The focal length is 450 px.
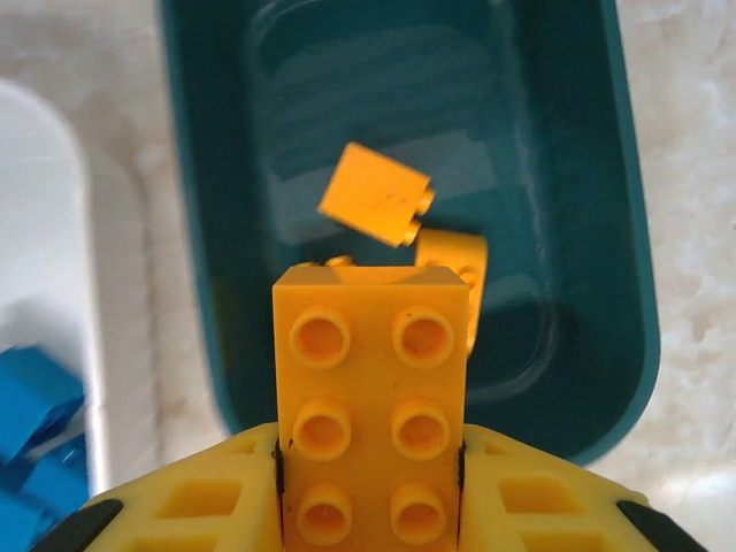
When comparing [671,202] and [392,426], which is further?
[671,202]

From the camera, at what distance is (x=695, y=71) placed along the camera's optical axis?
0.22m

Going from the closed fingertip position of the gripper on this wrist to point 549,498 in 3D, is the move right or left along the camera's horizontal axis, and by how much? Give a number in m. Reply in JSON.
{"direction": "right", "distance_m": 0.026}

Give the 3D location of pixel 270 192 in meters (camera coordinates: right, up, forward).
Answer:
(-0.049, 0.044, 0.227)

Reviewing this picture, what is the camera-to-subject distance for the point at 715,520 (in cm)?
22.5

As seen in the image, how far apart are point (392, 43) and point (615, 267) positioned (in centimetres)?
15.1

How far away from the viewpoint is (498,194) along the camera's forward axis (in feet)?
0.73

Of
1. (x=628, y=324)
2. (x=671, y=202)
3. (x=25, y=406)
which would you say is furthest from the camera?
(x=671, y=202)

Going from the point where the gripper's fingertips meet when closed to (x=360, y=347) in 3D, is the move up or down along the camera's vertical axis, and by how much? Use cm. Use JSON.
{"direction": "up", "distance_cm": 2.5}

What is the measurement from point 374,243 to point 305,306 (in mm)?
157

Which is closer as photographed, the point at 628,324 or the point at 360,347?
the point at 360,347

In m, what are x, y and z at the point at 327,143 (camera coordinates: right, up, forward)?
(-0.021, 0.069, 0.228)

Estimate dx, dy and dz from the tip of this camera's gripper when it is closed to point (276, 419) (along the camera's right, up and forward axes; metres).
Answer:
(-0.040, -0.023, 0.098)

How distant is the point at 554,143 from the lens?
0.21 m

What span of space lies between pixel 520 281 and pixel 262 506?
18.8 cm

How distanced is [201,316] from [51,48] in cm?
18.5

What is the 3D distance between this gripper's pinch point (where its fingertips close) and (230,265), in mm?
118

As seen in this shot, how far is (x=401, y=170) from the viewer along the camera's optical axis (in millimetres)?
194

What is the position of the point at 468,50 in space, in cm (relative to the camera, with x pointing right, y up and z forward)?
(5.0, 11.5, 22.4)

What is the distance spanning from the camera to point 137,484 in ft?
0.22

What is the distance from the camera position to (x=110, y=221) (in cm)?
19.0

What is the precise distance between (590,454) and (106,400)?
0.18 meters

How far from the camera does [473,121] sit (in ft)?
0.74

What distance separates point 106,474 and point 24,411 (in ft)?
0.23

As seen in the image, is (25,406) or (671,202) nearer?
(25,406)

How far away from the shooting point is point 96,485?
167mm

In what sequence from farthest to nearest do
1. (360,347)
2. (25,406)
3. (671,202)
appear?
1. (671,202)
2. (25,406)
3. (360,347)
